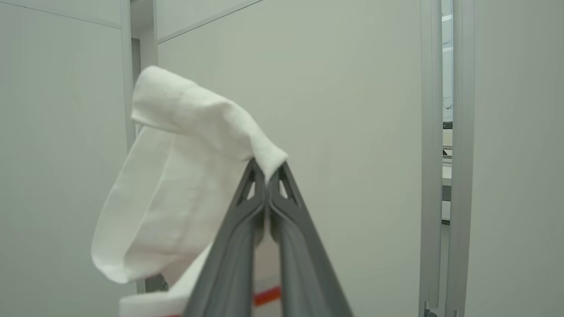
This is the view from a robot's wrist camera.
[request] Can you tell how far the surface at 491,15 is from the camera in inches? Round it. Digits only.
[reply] 18
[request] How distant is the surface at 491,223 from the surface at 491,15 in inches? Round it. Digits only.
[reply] 14
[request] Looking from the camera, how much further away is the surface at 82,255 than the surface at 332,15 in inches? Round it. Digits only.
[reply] 7
